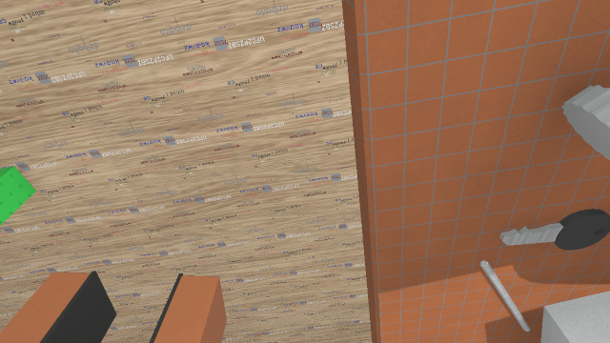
Prompt: How far must the fingertips go to be at the driver bit at column 504, row 294?
Response: 161mm

Prompt: Relative to the gripper, how far over to the left or right is the key at column 565, row 231?
Response: right by 156mm

Prompt: does the spot at column 584, row 61 fall within 200mm of gripper tips
Yes or no?
Response: yes

